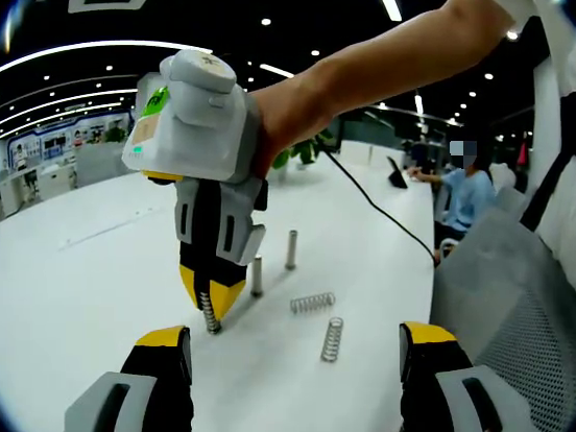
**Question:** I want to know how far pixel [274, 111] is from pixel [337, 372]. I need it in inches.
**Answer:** 9.0 inches

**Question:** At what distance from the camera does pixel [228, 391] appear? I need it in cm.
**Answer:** 14.0 centimeters

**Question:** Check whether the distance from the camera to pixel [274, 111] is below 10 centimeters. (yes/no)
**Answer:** no

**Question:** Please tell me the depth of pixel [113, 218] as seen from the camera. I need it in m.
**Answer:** 0.417 meters

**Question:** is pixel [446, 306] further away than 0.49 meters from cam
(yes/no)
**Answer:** no

